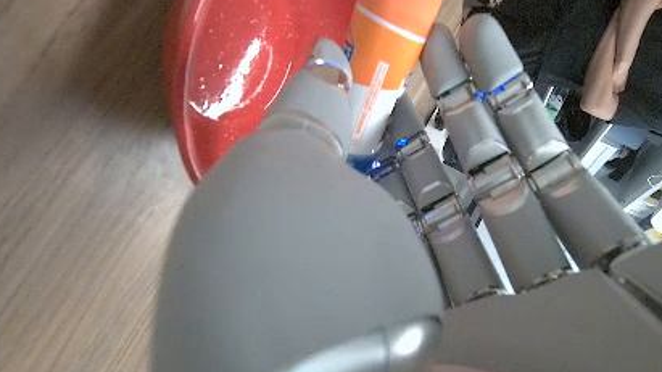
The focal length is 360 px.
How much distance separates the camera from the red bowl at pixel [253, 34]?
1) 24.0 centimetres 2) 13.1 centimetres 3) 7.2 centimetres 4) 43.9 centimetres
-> 1) 24.0 centimetres
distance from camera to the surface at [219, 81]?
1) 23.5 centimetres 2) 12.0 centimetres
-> 1) 23.5 centimetres
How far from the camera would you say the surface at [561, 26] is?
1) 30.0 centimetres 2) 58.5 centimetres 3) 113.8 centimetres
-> 3) 113.8 centimetres
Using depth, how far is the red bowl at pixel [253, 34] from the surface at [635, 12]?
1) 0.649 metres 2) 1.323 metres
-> 2) 1.323 metres
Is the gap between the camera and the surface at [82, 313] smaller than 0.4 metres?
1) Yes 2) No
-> 1) Yes
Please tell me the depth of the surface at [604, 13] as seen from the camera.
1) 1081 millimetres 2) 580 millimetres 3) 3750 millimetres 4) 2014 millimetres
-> 1) 1081 millimetres
